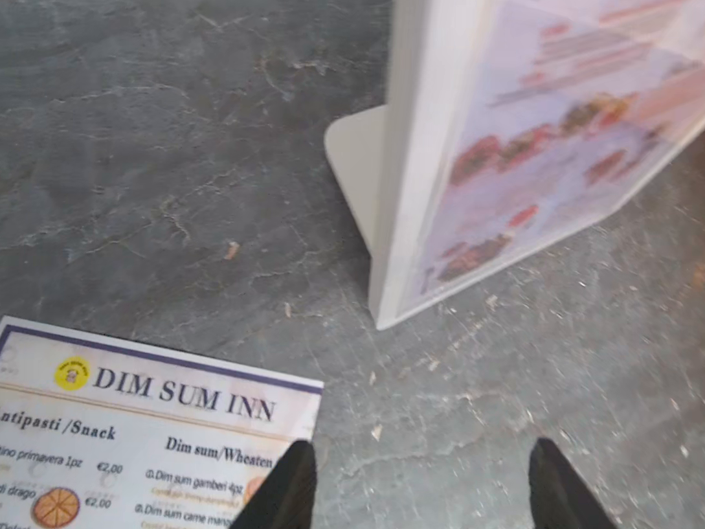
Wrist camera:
- Does the menu near (107, 454) appear on the left or right relative to the tool tip?
= left
- How far forward must the end effector still travel before its fingertips draw level with the menu near (107, 454)? (in cm) A rough figure will do. Digits only.
= 6
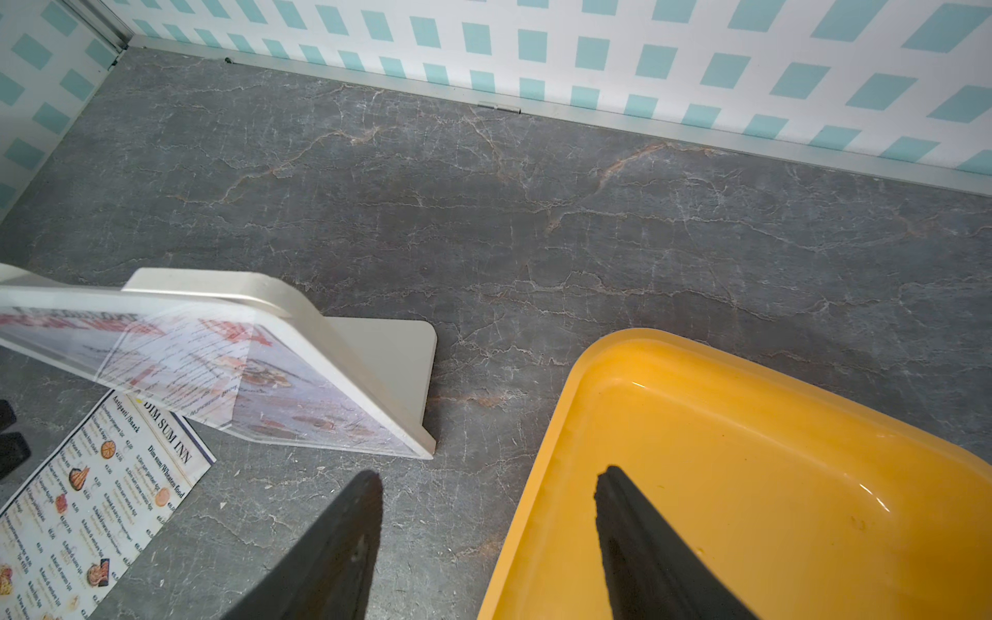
- Does the yellow tray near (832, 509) appear on the left or right relative to the tool tip?
= right
- How far forward must the end effector still travel before its fingertips draw level with the menu near (94, 502)? (in cm) A rough figure will do. Digits only.
= 14
